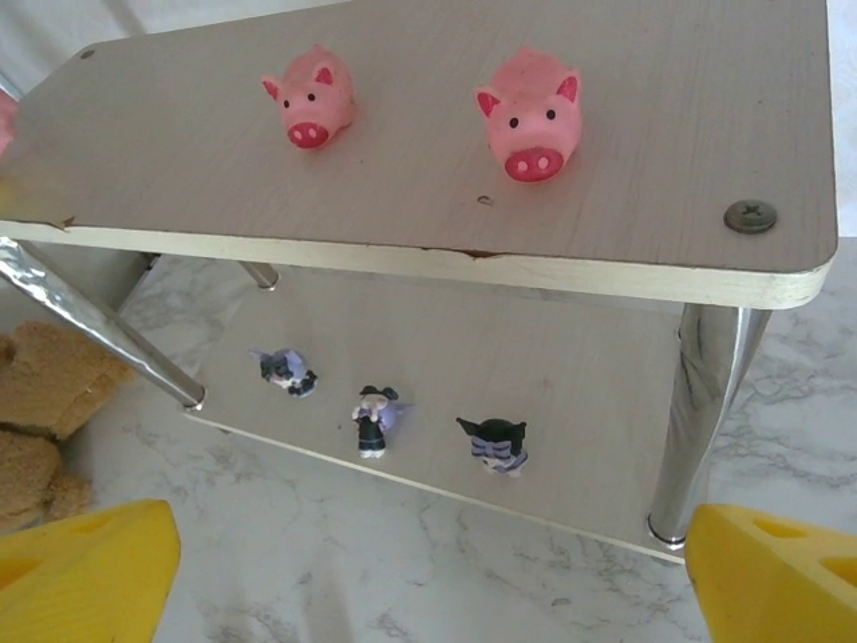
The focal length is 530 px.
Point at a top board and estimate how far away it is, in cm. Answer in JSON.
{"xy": [153, 146], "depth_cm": 27.9}
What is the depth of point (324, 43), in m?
0.29
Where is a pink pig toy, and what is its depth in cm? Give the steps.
Position in the image: (530, 101)
Endpoints: (493, 153), (577, 73)
Apparent size = sqrt((577 - 493)**2 + (153 - 73)**2) = 116 px
Real size ~ 3.4 cm
Depth = focal length * real size / apparent size = 530 * 3.4 / 116 = 15.5 cm
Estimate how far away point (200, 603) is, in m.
0.49
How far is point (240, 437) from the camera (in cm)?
58.9
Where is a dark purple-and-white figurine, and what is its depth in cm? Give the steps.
Position in the image: (379, 409)
Endpoints: (358, 446), (391, 389)
Apparent size = sqrt((391 - 358)**2 + (446 - 389)**2) = 66 px
Real size ~ 5.5 cm
Depth = focal length * real size / apparent size = 530 * 5.5 / 66 = 44.2 cm
